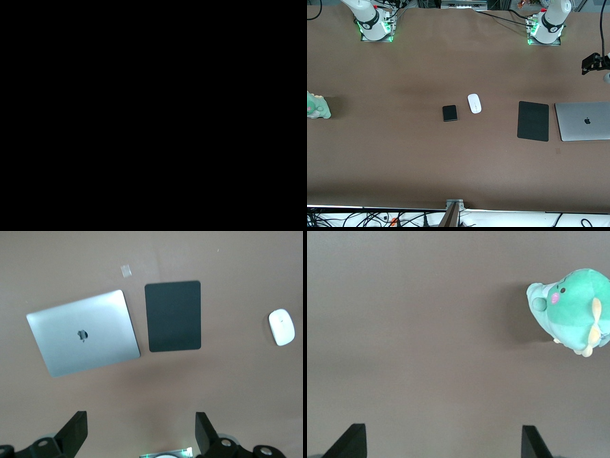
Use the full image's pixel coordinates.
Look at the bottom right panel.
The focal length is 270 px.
Quick one: fingertip distance to the green plush dinosaur at (578, 311), in cm? Answer: 29.4 cm
